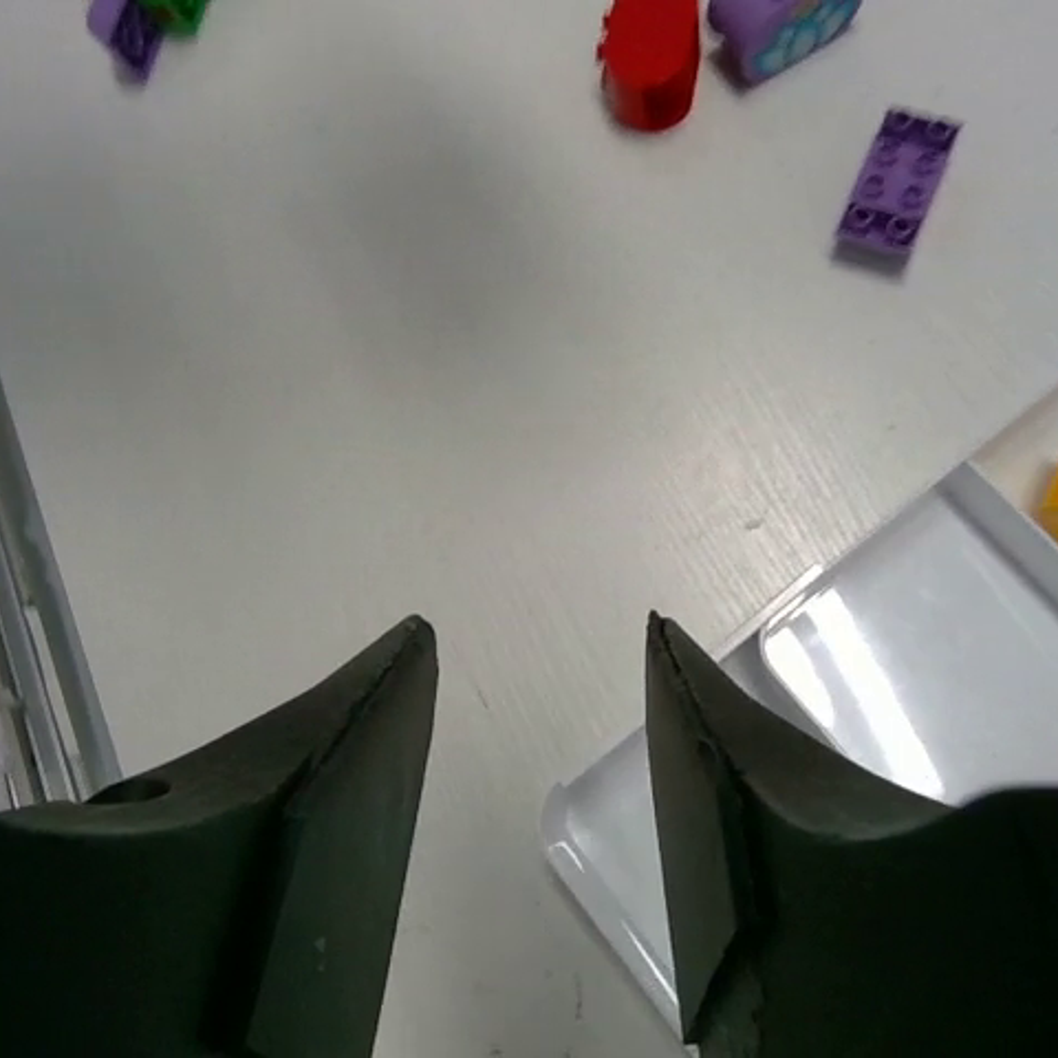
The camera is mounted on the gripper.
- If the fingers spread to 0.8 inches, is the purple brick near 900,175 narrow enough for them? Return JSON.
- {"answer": false}
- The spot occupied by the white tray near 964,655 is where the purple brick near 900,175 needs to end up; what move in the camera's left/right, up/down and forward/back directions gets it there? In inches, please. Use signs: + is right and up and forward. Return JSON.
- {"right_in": 0.4, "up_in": -7.6, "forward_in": -1.3}
